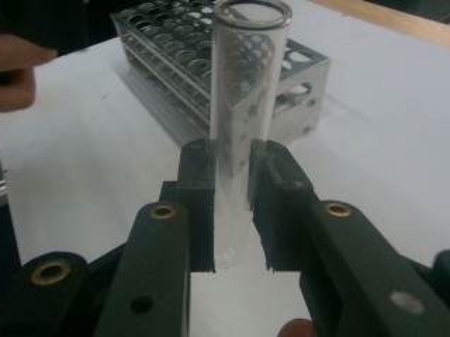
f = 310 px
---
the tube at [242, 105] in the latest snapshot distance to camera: 7.5 centimeters.
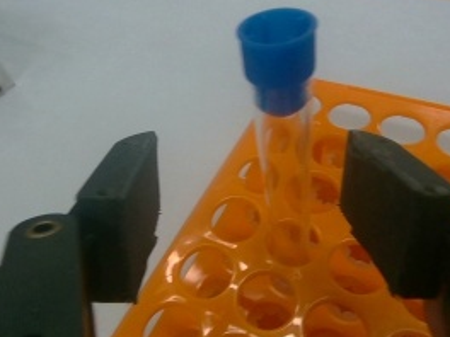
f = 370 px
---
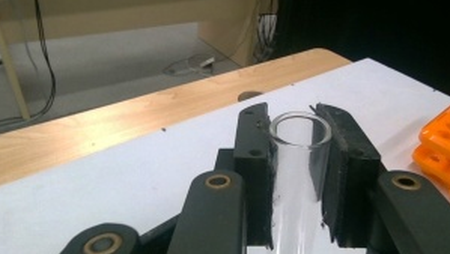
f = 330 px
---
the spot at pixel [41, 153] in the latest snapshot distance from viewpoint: 34.1 centimeters.
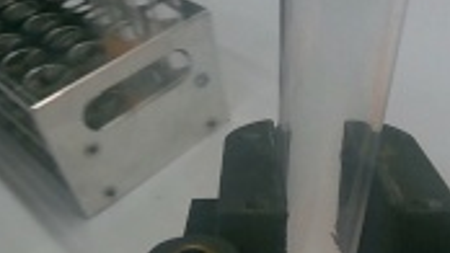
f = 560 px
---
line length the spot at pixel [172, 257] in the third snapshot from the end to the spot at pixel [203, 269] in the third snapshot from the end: 1.2 centimeters.
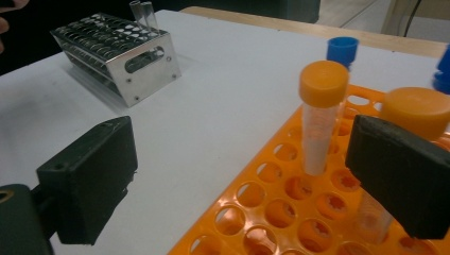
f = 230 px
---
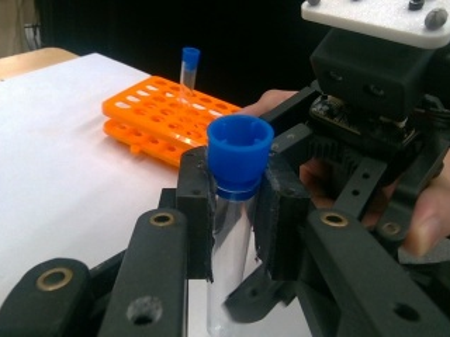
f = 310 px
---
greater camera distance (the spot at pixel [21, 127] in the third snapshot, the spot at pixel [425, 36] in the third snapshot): The spot at pixel [21, 127] in the third snapshot.
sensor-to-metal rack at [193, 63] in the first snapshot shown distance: 25.9 centimeters.
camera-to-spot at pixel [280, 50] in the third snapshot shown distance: 145.9 centimeters.
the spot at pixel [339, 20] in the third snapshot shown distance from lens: 133.0 centimeters.
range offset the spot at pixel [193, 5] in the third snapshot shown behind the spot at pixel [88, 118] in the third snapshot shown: 119.0 centimeters.
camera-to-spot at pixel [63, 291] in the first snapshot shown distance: 5.3 centimeters.
